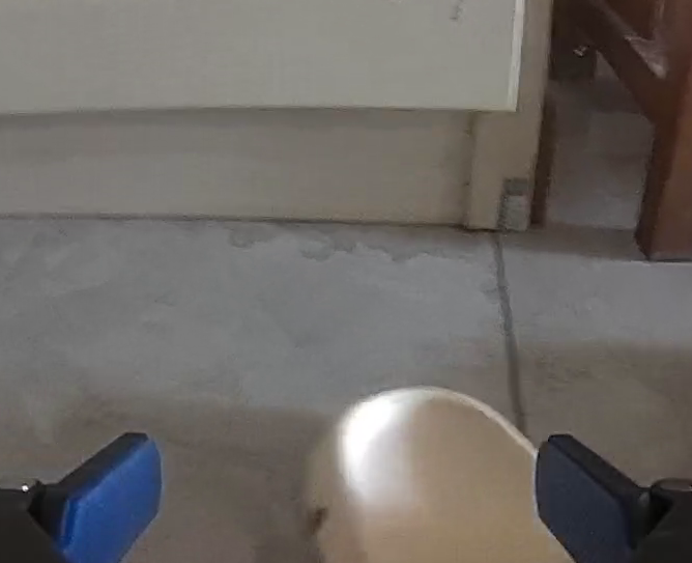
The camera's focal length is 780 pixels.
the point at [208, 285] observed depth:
0.431 m
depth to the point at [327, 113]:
0.429 m
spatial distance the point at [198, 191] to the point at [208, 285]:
0.071 m
